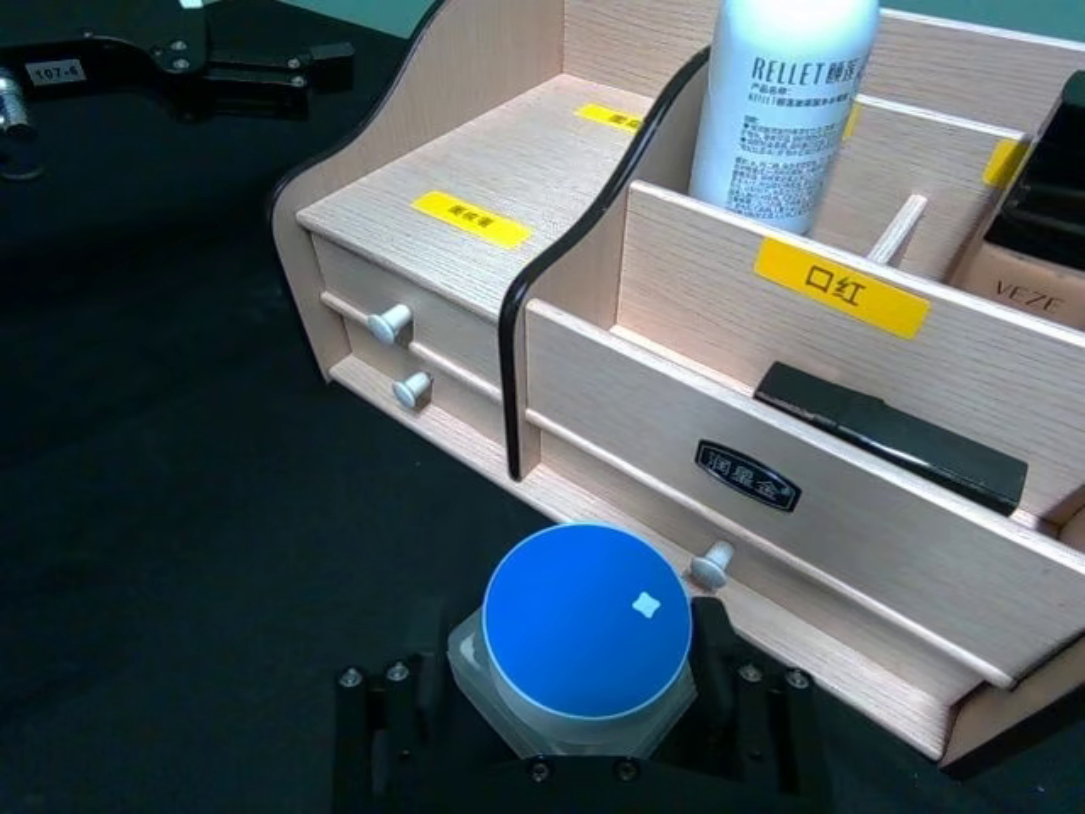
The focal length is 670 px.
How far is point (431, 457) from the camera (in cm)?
27.4
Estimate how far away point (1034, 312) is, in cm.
19.3
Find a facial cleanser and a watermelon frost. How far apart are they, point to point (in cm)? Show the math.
Facial cleanser: at (789, 102), depth ≈ 18.6 cm
Watermelon frost: at (585, 619), depth ≈ 16.9 cm
Difference across the image ≈ 15.1 cm
Depth difference = 18.6 - 16.9 = 1.7 cm
Straight-line distance = sqrt(difference across the image^2 + depth difference^2) = sqrt(15.1^2 + 1.7^2) = 15.2 cm
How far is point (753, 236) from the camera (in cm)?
20.2
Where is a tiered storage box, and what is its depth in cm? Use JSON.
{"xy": [511, 153], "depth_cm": 28.3}
